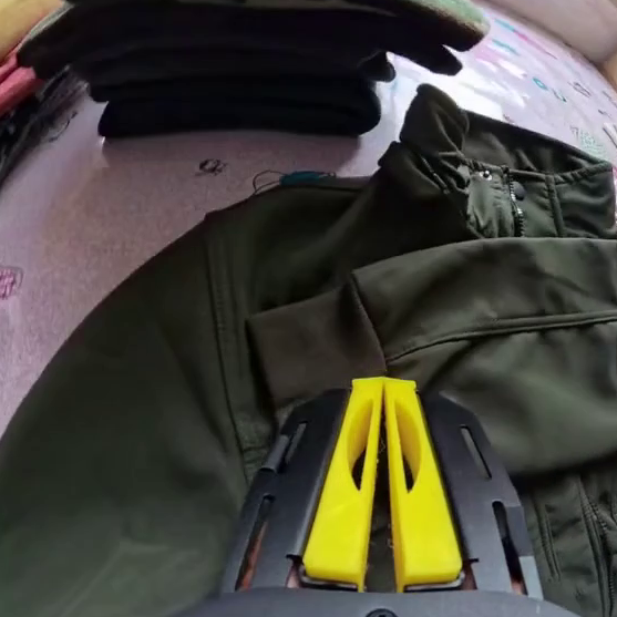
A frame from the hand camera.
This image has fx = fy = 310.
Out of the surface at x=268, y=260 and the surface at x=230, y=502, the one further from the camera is the surface at x=268, y=260.
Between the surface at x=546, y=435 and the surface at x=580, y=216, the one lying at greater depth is the surface at x=580, y=216.
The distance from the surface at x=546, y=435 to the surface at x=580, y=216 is twenty-five centimetres.
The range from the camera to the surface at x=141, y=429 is eighteen centimetres.
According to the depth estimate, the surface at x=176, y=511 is sixteen centimetres from the camera.
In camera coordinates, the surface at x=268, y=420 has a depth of eighteen centimetres.
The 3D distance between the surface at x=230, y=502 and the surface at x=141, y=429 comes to seven centimetres.
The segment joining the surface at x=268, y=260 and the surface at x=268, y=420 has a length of eleven centimetres.
